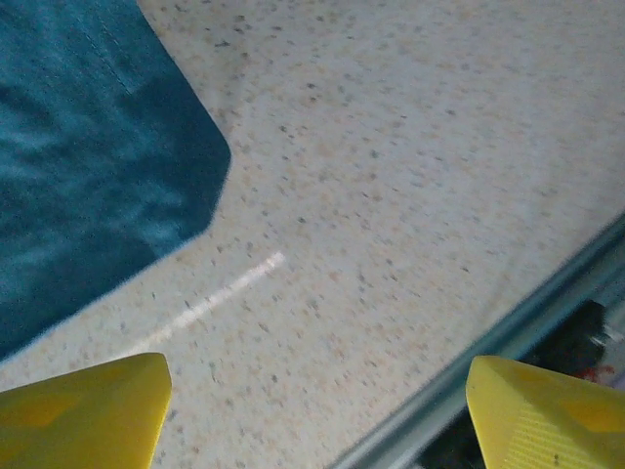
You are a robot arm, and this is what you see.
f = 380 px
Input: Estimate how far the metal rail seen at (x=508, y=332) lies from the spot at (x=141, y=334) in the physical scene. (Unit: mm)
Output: About 248 millimetres, straight-line.
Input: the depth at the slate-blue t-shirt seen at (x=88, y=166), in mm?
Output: Looks like 125 millimetres.
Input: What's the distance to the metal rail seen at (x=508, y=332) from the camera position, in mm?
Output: Its depth is about 276 millimetres.
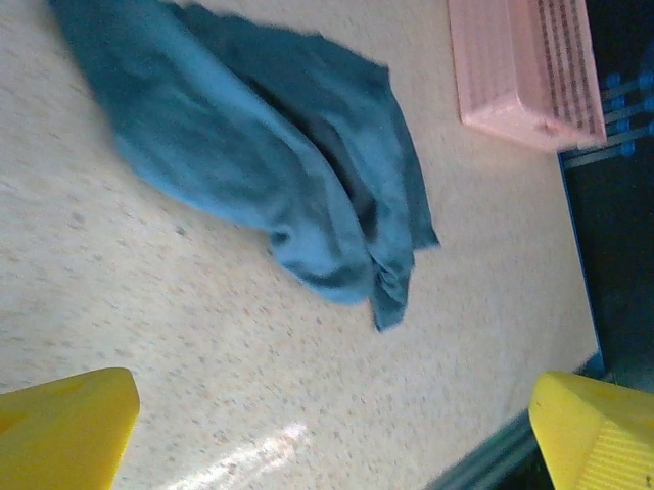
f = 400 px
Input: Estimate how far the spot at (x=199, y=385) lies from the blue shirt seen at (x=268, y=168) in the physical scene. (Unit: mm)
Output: About 158 millimetres, straight-line.
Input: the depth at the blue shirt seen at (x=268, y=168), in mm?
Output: Looks like 268 millimetres.
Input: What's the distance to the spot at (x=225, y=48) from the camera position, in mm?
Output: Its depth is about 283 millimetres.
